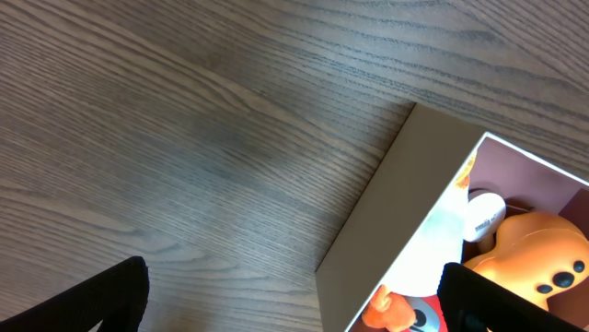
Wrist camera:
Question: Give the depth of the surface at (201, 213) relative to the camera.
A. 50 centimetres B. 27 centimetres
Answer: B

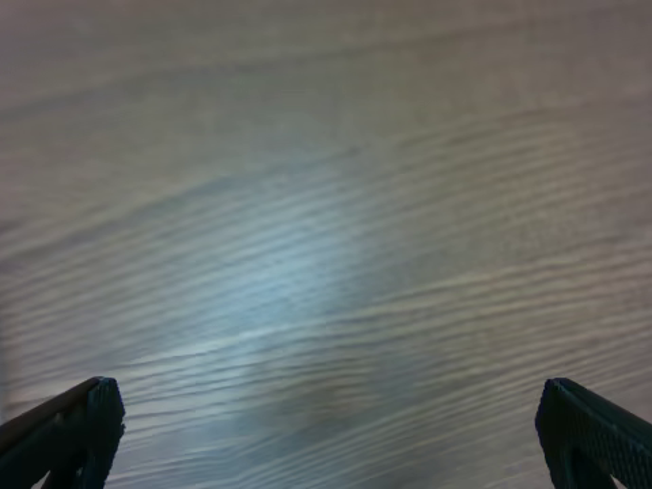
Question: Give the depth of the surface at (501, 22) relative to the camera.
A. 108 centimetres B. 64 centimetres C. 38 centimetres D. 23 centimetres
Answer: C

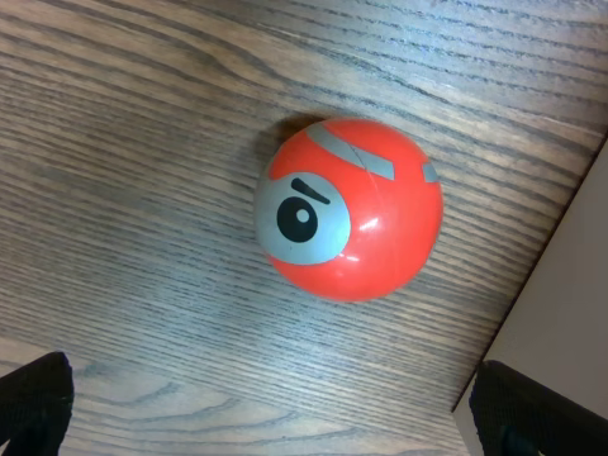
Question: Give the depth of the surface at (364, 213) relative to the camera.
A. 11 centimetres B. 32 centimetres C. 19 centimetres
Answer: A

